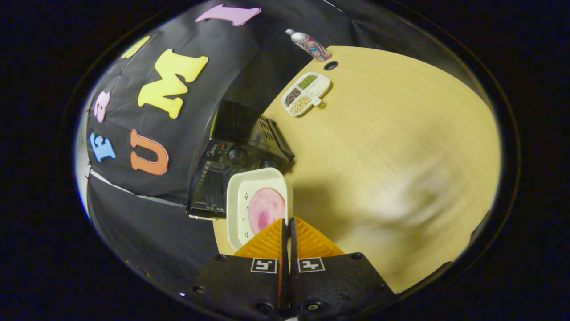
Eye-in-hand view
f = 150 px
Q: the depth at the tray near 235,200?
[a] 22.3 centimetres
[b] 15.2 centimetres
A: [a]
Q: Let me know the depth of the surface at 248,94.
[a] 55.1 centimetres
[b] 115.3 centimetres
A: [a]
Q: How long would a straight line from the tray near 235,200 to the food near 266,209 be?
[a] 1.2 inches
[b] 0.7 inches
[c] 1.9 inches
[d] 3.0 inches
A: [d]
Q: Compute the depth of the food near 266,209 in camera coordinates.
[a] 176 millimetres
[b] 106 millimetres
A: [a]
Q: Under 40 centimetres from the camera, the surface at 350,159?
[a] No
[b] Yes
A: [b]
